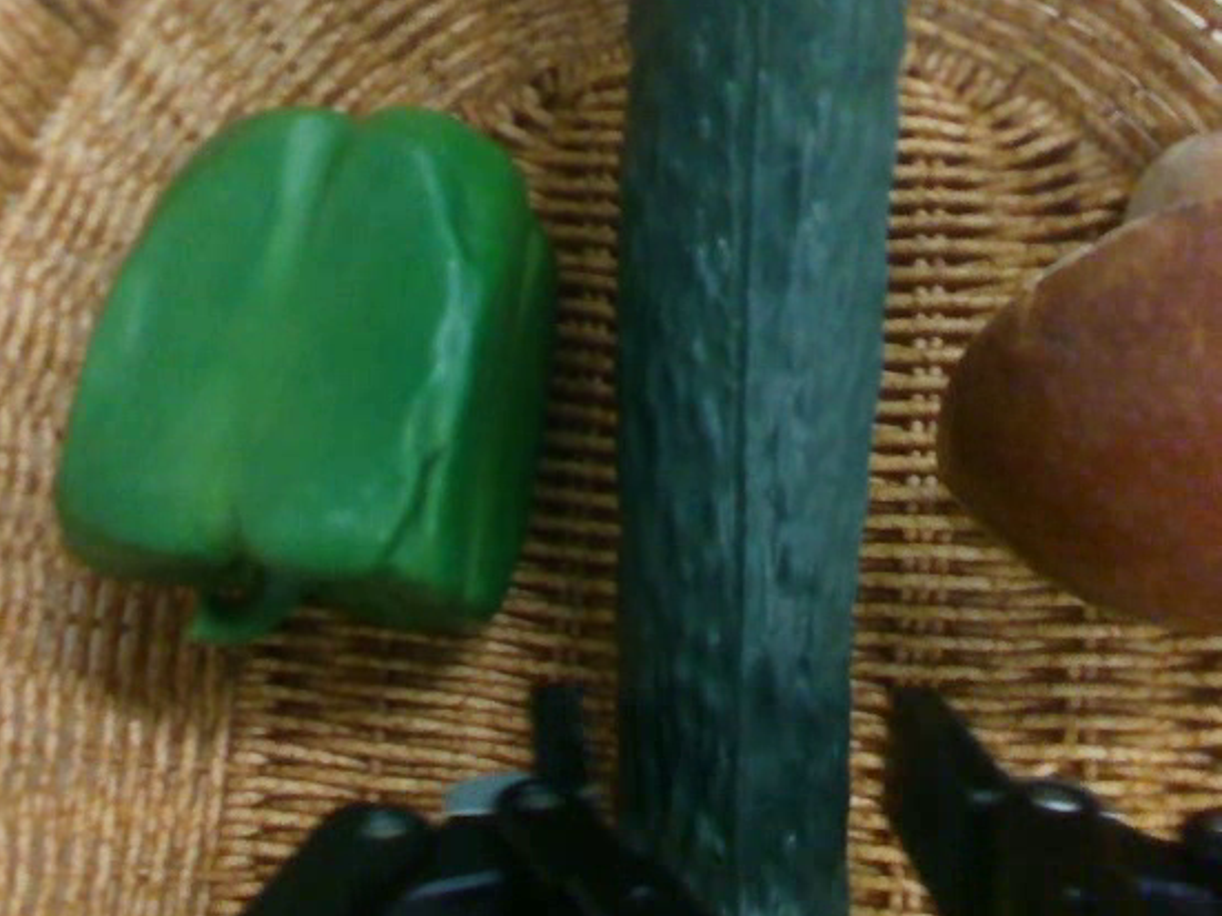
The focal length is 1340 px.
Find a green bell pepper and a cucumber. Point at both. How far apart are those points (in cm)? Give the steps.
Green bell pepper: pixel (316, 387), depth ≈ 20.5 cm
Cucumber: pixel (755, 422), depth ≈ 18.1 cm
Offset in the image plane ≈ 6.3 cm
Depth offset = 20.5 - 18.1 = 2.4 cm
Distance = √(offset in the image plane² + depth offset²) = √(6.3² + 2.4²) = 6.7 cm
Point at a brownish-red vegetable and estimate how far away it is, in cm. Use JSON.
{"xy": [1112, 422], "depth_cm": 17.9}
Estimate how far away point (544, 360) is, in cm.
23.3
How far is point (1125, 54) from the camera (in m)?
0.236
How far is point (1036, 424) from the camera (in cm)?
18.8
